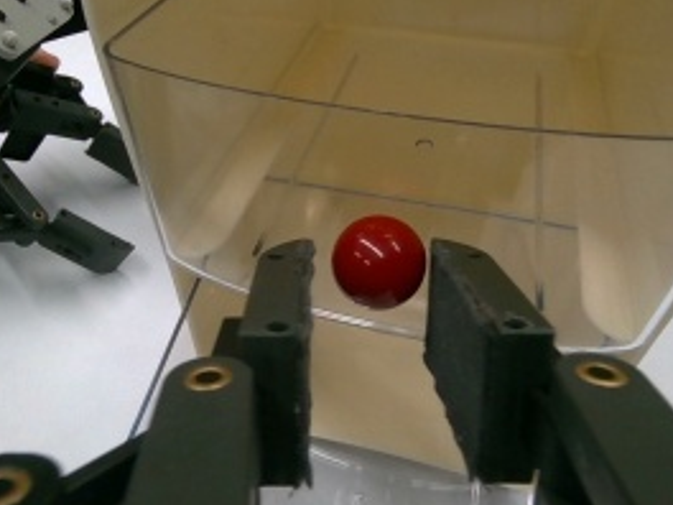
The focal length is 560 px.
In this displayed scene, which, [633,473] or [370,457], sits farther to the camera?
[370,457]

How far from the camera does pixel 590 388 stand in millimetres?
66

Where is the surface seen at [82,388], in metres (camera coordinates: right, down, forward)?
(-0.111, 0.060, 0.240)

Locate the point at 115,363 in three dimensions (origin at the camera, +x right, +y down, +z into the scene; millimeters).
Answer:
(-100, 50, 249)

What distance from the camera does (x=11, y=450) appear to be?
0.220m

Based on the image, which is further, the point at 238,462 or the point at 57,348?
the point at 57,348

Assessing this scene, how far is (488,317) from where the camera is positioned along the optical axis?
0.258ft

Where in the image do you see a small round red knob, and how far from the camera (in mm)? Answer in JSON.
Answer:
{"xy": [378, 261], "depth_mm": 112}

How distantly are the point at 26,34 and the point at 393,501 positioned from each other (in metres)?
0.241

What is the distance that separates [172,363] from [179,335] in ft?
0.051

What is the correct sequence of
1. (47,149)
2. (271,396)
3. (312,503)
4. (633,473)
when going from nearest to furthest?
(633,473)
(271,396)
(312,503)
(47,149)

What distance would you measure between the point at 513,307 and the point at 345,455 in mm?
158

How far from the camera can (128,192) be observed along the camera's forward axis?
33.5 centimetres

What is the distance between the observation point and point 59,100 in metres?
0.298

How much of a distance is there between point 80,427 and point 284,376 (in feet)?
0.630

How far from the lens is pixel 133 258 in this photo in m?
0.295

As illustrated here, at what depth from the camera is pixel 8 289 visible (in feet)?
0.915

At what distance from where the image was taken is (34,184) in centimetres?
33.9
